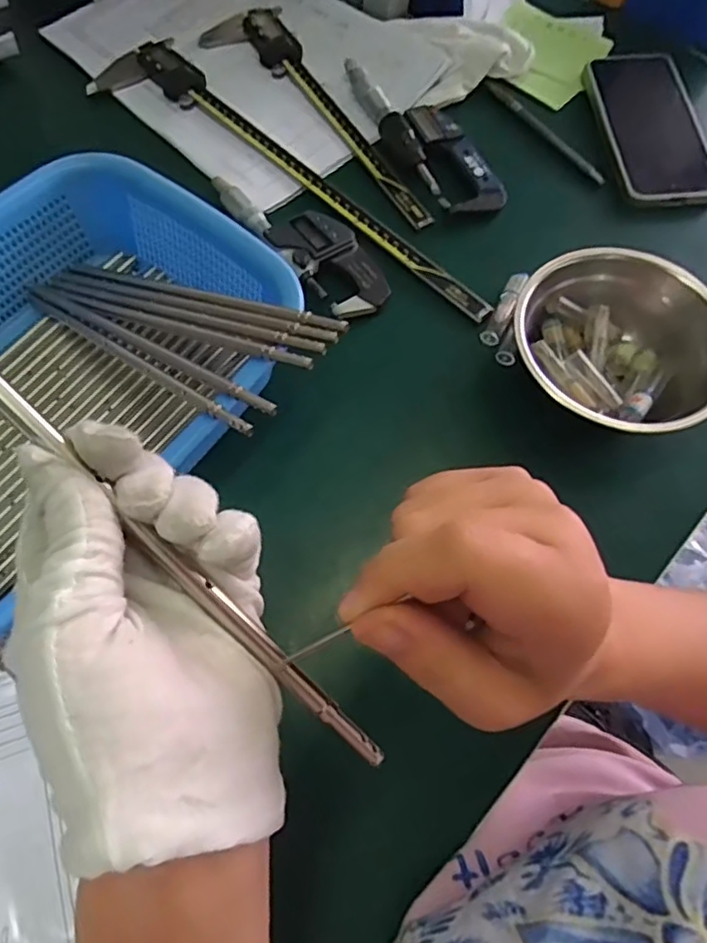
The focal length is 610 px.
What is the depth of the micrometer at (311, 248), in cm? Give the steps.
Edge pixels: (216, 176), (359, 317)
Actual span ≈ 14.5 cm
Span in pixels = √((359 − 216)² + (317 − 176)²) = 201 px
Depth = focal length × actual span ÷ span in pixels = 610 × 14.5 ÷ 201 = 44.0 cm
